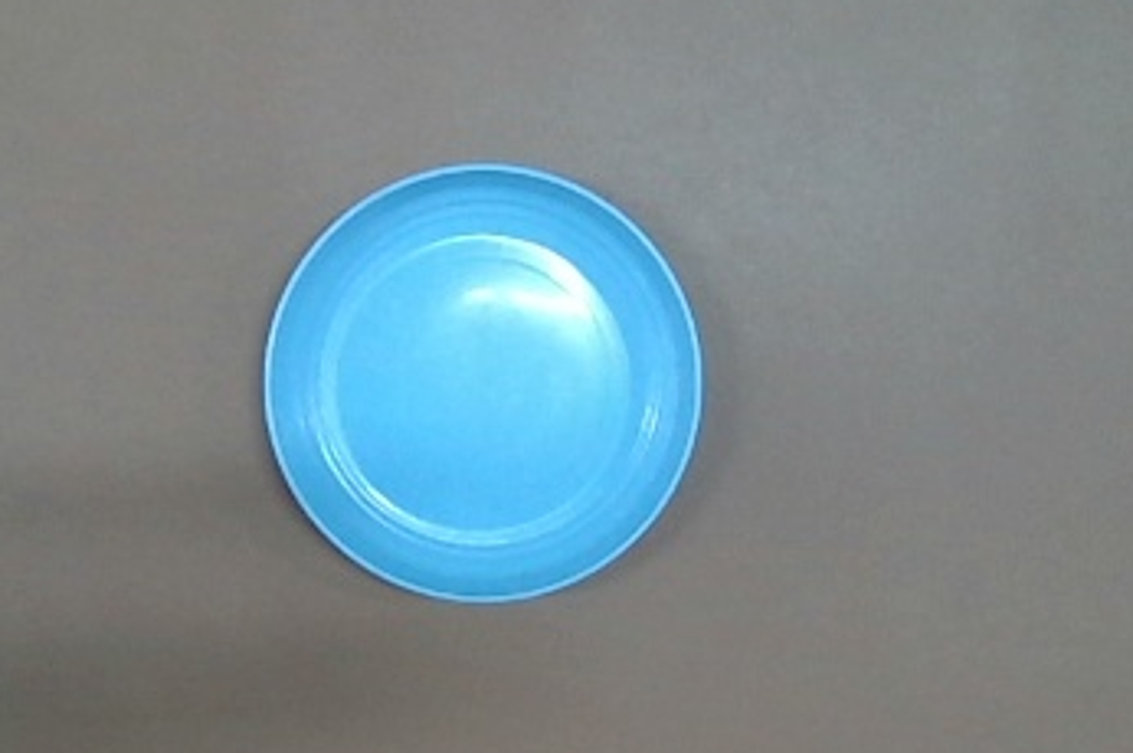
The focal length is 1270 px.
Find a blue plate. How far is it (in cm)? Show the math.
Pixel: (482, 342)
Edges: (482, 165), (482, 600)
Apparent size = 600 - 165 = 435 px
Actual size: about 19.7 cm
Distance = focal length * actual size / apparent size = 1270 * 19.7 / 435 = 57.5 cm
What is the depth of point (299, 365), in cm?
57.9
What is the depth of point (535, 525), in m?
0.59
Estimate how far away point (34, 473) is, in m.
0.60
